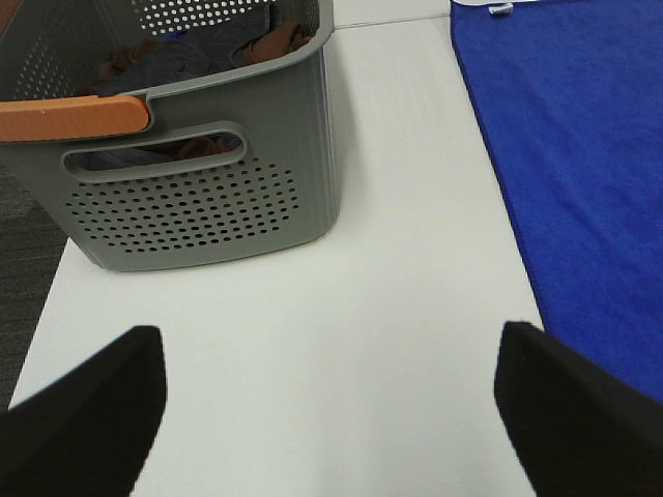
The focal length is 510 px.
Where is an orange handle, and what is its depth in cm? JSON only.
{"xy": [79, 116], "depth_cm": 30.0}
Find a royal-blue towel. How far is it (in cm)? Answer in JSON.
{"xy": [563, 75], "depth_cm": 58.0}
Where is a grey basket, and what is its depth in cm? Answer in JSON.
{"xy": [263, 197], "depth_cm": 39.0}
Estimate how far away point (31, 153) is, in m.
0.331
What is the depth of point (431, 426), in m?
0.345
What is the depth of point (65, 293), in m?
0.447
